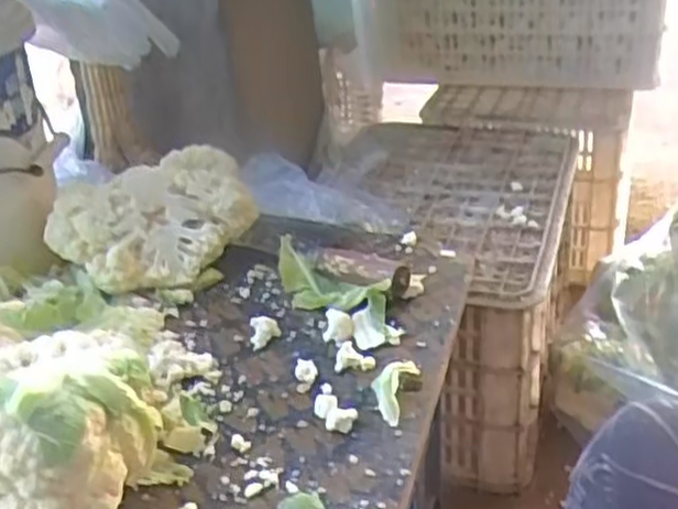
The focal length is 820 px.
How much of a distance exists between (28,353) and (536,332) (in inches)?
21.86

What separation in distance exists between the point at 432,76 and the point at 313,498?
88.7 cm

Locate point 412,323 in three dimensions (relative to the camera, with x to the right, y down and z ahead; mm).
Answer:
(60, 57, 669)

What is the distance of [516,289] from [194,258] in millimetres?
337

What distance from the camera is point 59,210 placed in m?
0.694

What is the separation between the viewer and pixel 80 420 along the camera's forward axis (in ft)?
1.461

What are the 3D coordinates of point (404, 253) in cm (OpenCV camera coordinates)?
(6.1, -0.1, 76.2)

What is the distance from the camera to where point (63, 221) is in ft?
2.268

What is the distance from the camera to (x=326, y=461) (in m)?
0.545

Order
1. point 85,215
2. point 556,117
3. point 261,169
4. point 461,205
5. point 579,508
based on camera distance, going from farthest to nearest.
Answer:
point 556,117, point 461,205, point 261,169, point 85,215, point 579,508

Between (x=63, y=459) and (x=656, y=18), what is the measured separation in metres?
1.108

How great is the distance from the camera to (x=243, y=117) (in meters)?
1.002

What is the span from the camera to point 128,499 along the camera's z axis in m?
0.521

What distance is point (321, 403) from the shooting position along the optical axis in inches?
23.09

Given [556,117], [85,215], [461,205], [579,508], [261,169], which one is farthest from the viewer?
[556,117]

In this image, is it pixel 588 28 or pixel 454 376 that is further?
pixel 588 28

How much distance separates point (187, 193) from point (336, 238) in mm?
158

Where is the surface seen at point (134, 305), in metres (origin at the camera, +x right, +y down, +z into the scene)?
(-0.168, 0.042, 0.683)

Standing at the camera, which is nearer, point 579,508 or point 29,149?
point 579,508

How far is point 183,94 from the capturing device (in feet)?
3.072

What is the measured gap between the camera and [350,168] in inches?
41.91

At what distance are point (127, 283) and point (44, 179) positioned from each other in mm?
112

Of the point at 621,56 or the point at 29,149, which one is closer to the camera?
the point at 29,149
